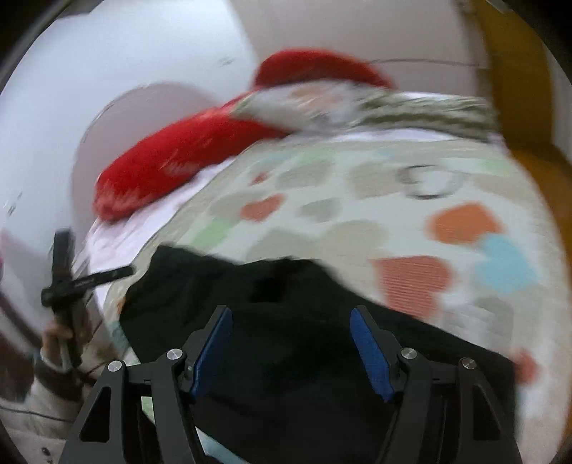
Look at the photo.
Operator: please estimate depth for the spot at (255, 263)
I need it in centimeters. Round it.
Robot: 29 cm
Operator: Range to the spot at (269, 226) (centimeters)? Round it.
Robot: 37 cm
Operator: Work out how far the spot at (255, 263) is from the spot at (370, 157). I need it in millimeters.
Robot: 338 mm
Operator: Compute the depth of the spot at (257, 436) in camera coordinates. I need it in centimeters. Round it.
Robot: 14 cm
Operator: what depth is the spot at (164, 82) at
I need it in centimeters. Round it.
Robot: 113 cm
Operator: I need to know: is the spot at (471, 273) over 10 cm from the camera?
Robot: yes
